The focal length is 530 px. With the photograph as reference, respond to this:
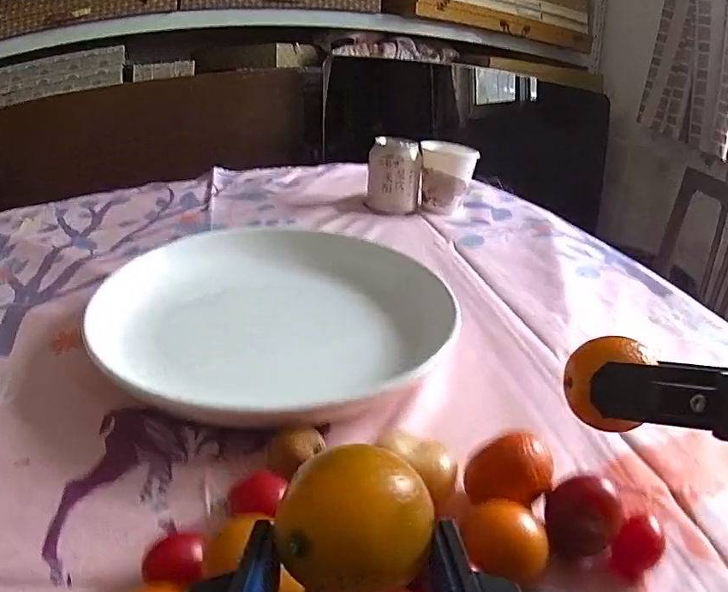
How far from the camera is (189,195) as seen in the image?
0.673 meters

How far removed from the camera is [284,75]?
1.294 metres

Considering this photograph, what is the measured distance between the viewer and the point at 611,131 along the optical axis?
1660 millimetres

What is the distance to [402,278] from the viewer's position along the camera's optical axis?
425 millimetres

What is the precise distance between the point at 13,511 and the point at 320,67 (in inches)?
52.65

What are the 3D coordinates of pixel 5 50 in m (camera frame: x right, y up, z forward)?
(-0.857, 0.669, 0.984)

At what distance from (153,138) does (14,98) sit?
405 mm

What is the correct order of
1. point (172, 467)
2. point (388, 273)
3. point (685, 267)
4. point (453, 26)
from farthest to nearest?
point (453, 26) → point (685, 267) → point (388, 273) → point (172, 467)

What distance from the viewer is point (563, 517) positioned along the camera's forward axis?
20.5 centimetres

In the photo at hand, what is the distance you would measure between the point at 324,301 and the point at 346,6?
1.185 metres

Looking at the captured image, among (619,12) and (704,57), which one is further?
(619,12)

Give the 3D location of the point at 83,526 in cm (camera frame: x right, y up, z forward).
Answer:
(-13.7, -10.5, 21.0)

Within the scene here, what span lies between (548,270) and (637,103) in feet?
4.602

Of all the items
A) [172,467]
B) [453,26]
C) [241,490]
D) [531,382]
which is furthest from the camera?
[453,26]

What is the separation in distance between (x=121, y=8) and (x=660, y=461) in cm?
137.1

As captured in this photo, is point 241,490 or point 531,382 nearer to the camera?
point 241,490

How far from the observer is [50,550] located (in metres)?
0.194

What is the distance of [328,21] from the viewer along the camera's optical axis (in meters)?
1.308

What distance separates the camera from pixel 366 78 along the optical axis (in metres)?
1.289

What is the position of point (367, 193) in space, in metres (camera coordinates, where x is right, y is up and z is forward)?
(0.005, 0.133, 0.673)

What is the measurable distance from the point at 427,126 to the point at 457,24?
367mm

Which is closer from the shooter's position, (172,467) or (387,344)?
(172,467)

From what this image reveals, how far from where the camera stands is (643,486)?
10.15 inches
